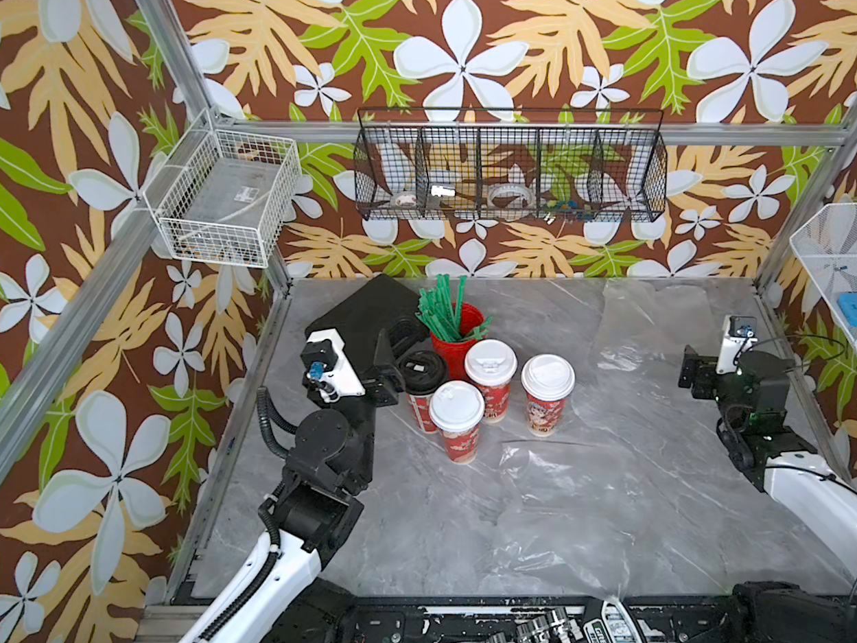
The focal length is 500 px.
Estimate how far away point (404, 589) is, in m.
0.80
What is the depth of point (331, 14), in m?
0.81
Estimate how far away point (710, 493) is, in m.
0.90
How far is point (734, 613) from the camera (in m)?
0.68
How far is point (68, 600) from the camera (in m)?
0.64
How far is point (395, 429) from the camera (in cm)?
98.5
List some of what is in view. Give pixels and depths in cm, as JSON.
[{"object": "black wire basket", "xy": [547, 162], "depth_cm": 97.4}, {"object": "red straw holder cup", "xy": [470, 316], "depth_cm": 98.1}, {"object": "black lid red cup", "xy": [419, 372], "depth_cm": 84.9}, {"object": "green wrapped straws bundle", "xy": [443, 316], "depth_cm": 97.0}]
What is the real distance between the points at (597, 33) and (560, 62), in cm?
7.2
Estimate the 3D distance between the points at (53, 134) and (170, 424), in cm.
45.7
